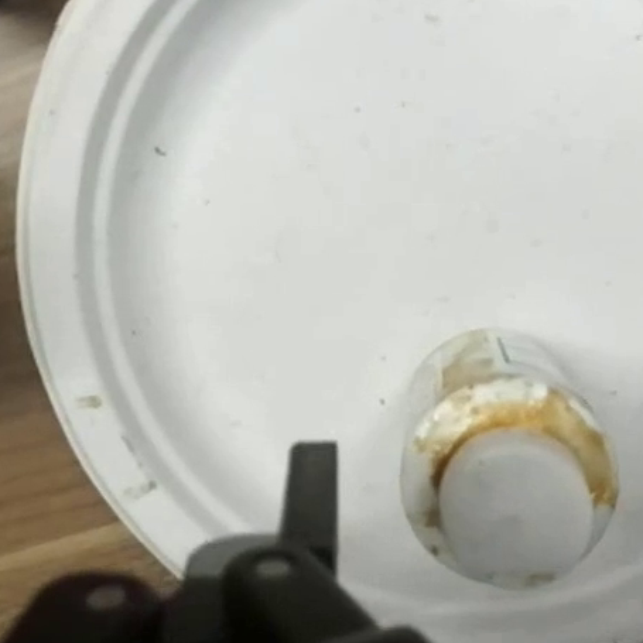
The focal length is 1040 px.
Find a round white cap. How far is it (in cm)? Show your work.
Location: (516, 508)
Edge pixels: (438, 508), (594, 508)
Apparent size = 594 − 438 = 156 px
Real size ≈ 2.7 cm
Depth = focal length × real size ÷ apparent size = 1040 × 2.7 ÷ 156 = 18.0 cm
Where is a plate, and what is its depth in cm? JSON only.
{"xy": [472, 84], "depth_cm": 25.8}
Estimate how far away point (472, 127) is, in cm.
26.0
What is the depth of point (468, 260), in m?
0.27
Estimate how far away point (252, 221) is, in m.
0.27
